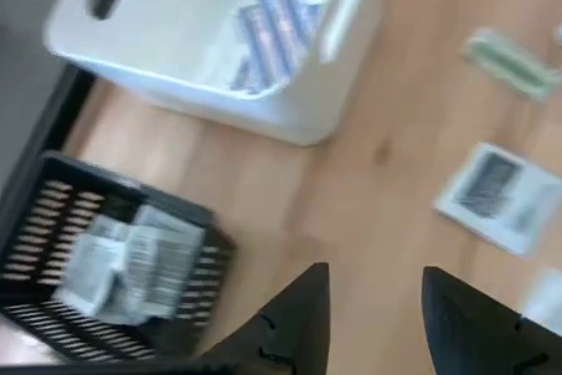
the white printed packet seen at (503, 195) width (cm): 5.4
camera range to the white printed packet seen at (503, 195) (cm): 22.9
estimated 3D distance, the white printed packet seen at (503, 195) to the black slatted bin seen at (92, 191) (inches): 11.4
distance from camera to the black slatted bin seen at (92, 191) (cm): 30.1
